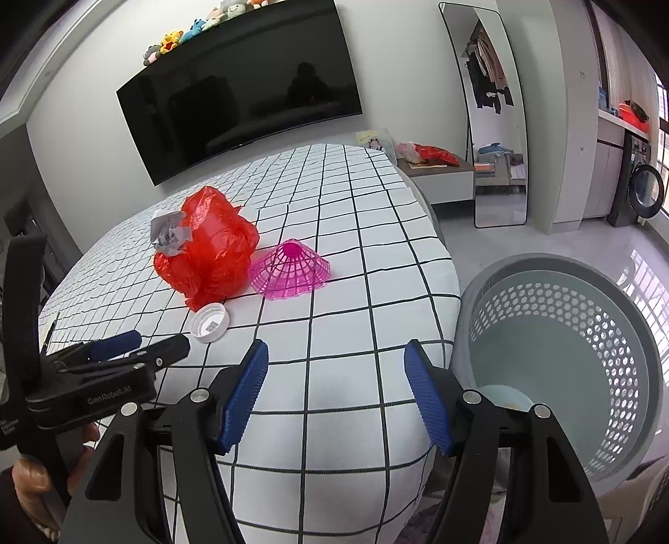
What distance separates pixel (315, 137) from pixel (140, 419) in inches? Format: JSON
Answer:
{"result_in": 60.2}
What distance separates pixel (527, 222) from pixel (205, 346) in inches? Format: JSON
Answer:
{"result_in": 73.7}
What distance separates pixel (282, 260) from pixel (338, 468) in inches? Format: JSON
Answer:
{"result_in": 8.1}
For this image, is pixel (338, 468) less than 3 inches away from the camera? Format: JSON
Answer:
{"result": false}
Of pixel (282, 260) and pixel (205, 346), which is a longer way from the camera? Format: JSON
Answer:
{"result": "pixel (282, 260)"}
Distance of pixel (174, 161) from the lens in inches? Format: JSON
Answer:
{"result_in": 49.3}
What's the depth of pixel (140, 419) in this frame in inches? Format: JSON
Answer:
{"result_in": 2.2}
